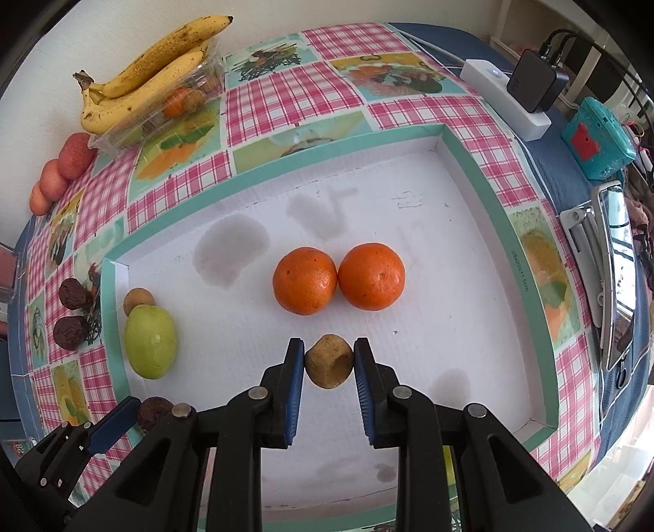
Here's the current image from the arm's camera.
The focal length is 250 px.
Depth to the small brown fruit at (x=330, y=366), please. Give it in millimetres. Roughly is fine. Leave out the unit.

110

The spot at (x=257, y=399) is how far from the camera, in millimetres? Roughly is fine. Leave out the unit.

72

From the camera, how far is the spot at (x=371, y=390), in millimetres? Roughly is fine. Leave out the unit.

80

